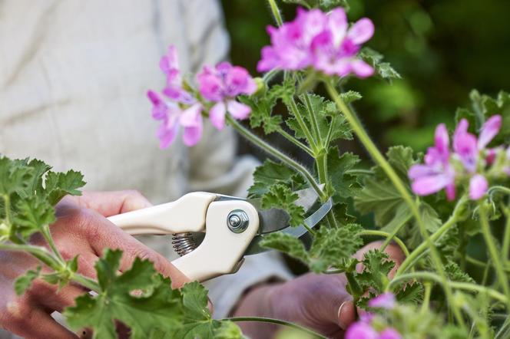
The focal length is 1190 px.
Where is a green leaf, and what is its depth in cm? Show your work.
Position in the image: (321, 246)
Opposite edges: (260, 245), (362, 244)
Size in pixels = sqrt((362 - 260)**2 + (245 - 244)**2) = 102 px
Physical size ~ 5.5 cm
Depth = focal length * physical size / size in pixels = 1190 * 5.5 / 102 = 64.2 cm
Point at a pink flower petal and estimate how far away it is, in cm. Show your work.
Position in the image: (430, 184)
Opposite edges: (412, 189), (450, 179)
Size in pixels = sqrt((450 - 412)**2 + (189 - 179)**2) = 39 px
Physical size ~ 1.8 cm
Depth = focal length * physical size / size in pixels = 1190 * 1.8 / 39 = 54.9 cm
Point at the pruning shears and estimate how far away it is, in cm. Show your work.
Position in the image: (217, 228)
Opposite edges: (113, 222), (326, 213)
Size in pixels = sqrt((326 - 113)**2 + (222 - 213)**2) = 213 px
Physical size ~ 15.3 cm
Depth = focal length * physical size / size in pixels = 1190 * 15.3 / 213 = 85.5 cm
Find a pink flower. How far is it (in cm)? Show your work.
Position in the image: (319, 44)
Opposite edges: (262, 50), (372, 34)
Size in pixels = sqrt((372 - 262)**2 + (50 - 34)**2) = 111 px
Physical size ~ 5.2 cm
Depth = focal length * physical size / size in pixels = 1190 * 5.2 / 111 = 55.7 cm
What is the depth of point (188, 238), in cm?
88.0
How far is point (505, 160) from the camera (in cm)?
55.2
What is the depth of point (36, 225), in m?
0.66
